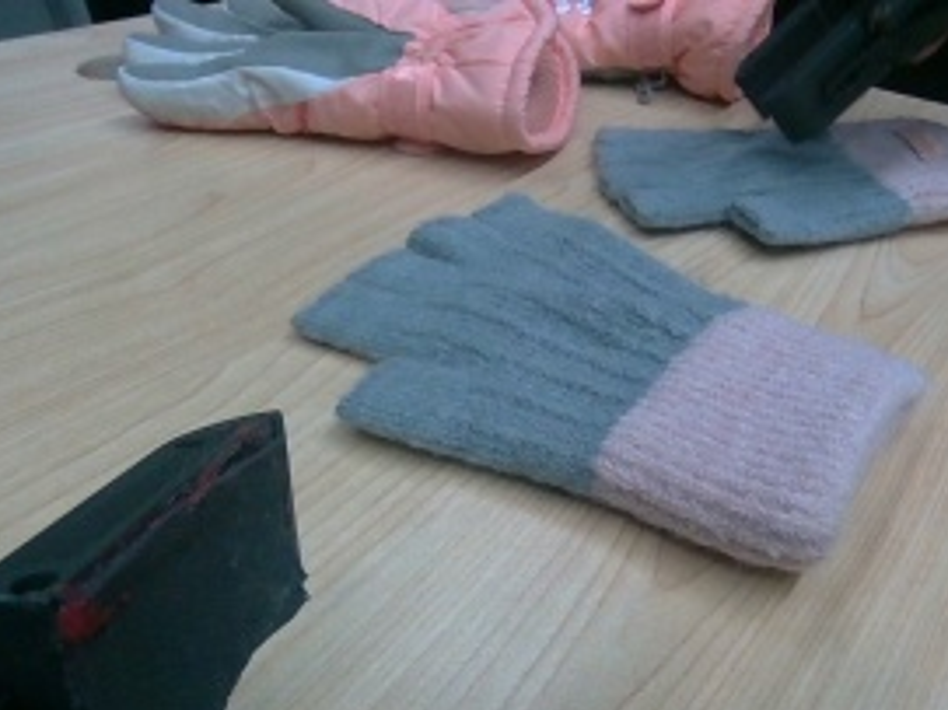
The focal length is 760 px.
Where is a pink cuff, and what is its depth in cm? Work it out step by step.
Pixel: (757, 435)
Edge pixels: (655, 381), (855, 481)
Size in pixels = √((855 - 655)² + (481 - 381)²) = 224 px
Physical size ≈ 5.2 cm
Distance = focal length × physical size / size in pixels = 760 × 5.2 / 224 = 17.6 cm
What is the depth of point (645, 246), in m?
0.27
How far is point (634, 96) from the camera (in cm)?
39.2
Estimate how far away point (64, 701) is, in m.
0.06
